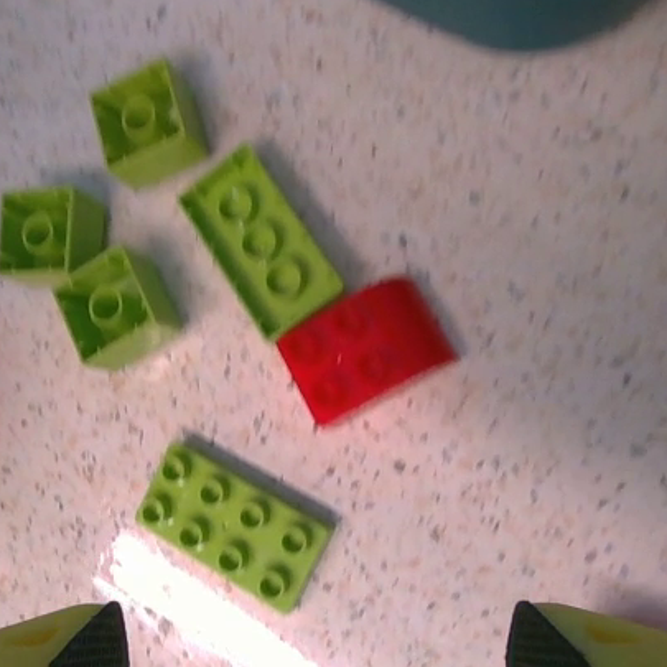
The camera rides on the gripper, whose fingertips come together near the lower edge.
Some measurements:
- State the distance between the gripper fingertips and the small green brick seen at (274, 262). Give it in cm. Return JSON.
- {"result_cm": 14.4}
